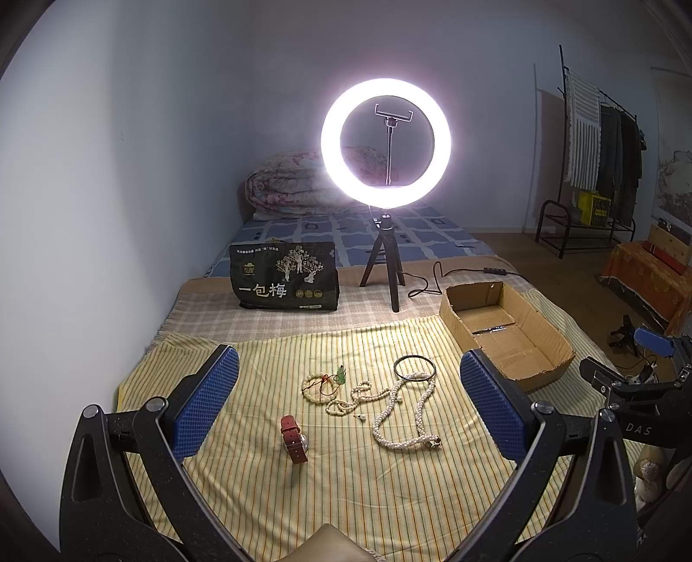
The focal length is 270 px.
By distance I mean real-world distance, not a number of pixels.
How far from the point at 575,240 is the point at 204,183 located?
107.72 inches

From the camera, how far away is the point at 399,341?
0.468 metres

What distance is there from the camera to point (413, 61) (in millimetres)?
1295

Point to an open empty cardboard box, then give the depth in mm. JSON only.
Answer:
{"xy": [504, 333], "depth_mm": 453}

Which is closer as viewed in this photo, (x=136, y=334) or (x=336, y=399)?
(x=336, y=399)

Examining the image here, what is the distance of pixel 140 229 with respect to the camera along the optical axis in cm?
44.0

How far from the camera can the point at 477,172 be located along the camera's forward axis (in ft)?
5.649

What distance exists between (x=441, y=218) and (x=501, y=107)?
4.031 ft

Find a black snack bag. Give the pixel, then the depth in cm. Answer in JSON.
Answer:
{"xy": [286, 281], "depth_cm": 54.6}

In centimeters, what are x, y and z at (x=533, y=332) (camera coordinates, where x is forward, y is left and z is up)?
(42.1, -36.4, -11.7)

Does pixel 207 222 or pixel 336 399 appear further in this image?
pixel 207 222

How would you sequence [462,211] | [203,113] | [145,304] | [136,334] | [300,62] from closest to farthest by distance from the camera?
[136,334] < [145,304] < [203,113] < [300,62] < [462,211]

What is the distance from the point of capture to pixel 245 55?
1.054 m

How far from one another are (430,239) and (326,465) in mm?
863

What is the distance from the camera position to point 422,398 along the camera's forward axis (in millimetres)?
350

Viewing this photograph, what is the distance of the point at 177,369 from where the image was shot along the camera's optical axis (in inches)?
15.26

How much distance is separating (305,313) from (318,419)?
257 millimetres

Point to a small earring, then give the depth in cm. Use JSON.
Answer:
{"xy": [360, 417], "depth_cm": 33.1}

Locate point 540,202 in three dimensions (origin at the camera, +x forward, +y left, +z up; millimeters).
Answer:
(1843, -1705, 621)

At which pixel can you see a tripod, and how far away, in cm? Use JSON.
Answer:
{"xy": [386, 236], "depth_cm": 54.8}

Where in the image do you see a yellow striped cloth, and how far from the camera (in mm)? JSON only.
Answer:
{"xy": [346, 476], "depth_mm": 254}

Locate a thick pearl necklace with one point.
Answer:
(411, 415)

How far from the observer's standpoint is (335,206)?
1258mm
